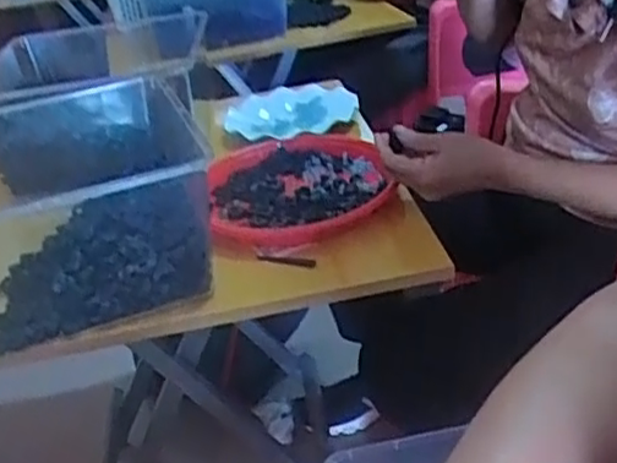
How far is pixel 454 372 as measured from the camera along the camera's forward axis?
1083 millimetres

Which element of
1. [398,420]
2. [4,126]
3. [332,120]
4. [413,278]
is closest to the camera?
[413,278]

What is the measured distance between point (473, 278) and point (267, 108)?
442 mm

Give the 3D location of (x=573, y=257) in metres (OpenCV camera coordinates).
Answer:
(0.295, 0.029, 0.851)

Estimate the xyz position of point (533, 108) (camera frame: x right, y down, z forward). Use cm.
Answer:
(25.9, -14.2, 88.5)

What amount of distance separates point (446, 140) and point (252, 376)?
2.160ft

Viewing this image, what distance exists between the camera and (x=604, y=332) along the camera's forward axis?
1.140 feet

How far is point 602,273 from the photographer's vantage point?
0.87 meters

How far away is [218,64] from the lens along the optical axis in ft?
5.51

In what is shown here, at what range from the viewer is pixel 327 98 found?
113.5 centimetres

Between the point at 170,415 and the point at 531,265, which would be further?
the point at 170,415

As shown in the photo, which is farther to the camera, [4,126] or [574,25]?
[4,126]

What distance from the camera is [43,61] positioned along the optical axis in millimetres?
1169

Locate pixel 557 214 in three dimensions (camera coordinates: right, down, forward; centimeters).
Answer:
(25.6, -1.7, 78.9)

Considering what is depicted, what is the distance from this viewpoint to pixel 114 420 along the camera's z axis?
50.86 inches

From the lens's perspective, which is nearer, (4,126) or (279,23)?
(4,126)

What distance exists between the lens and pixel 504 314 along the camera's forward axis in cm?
96.2

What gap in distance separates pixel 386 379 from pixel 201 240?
0.52 metres

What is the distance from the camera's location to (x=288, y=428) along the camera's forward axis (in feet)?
4.04

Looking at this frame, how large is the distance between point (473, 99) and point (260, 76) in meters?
0.61

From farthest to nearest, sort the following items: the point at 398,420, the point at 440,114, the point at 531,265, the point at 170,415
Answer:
the point at 440,114
the point at 170,415
the point at 398,420
the point at 531,265

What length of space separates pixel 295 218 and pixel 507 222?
0.743 feet

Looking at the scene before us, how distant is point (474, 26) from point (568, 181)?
41.5cm
